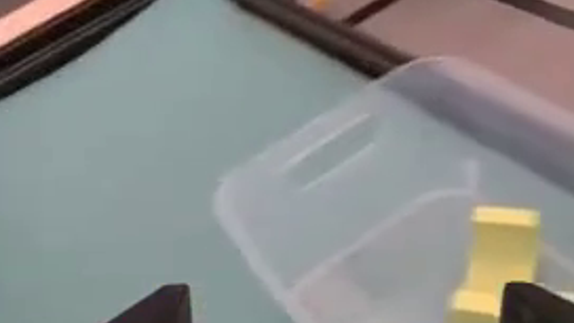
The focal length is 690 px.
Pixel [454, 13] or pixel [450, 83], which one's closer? pixel [450, 83]
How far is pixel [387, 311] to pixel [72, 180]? 9.8 inches
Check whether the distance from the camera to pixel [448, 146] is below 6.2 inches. nope
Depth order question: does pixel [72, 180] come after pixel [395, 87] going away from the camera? yep
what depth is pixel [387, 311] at 12.9 inches
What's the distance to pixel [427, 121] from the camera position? 13.9 inches
